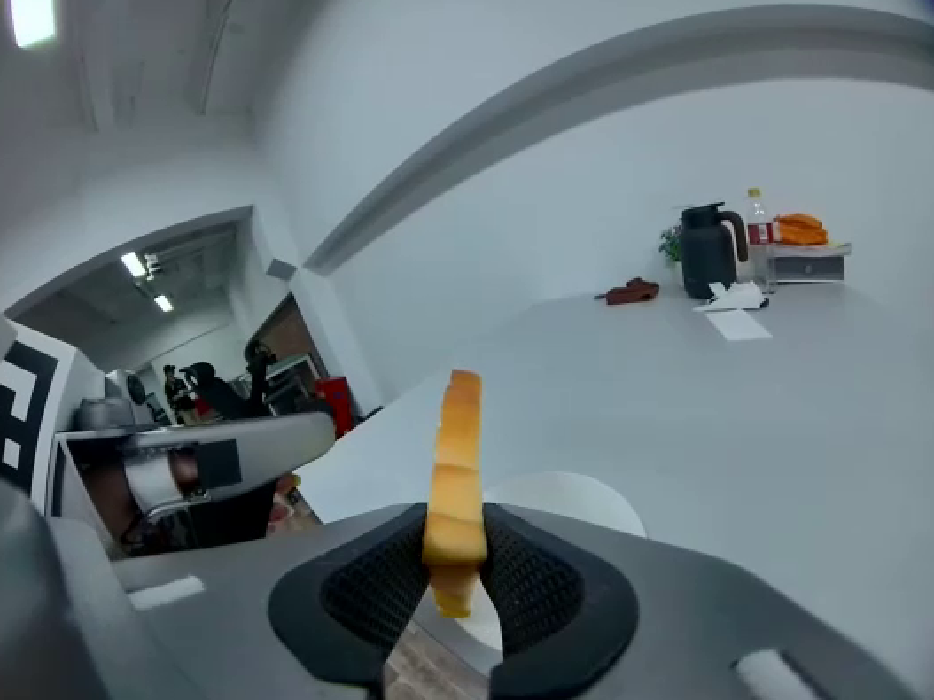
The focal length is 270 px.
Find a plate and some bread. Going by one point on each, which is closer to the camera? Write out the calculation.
Plate: pixel (578, 493), depth ≈ 20.6 cm
Bread: pixel (459, 459), depth ≈ 11.5 cm
Compare the depths: 11.5 < 20.6
Closer to the camera: bread
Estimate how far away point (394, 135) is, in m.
0.863
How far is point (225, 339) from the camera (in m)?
4.430
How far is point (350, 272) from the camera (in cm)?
169.6
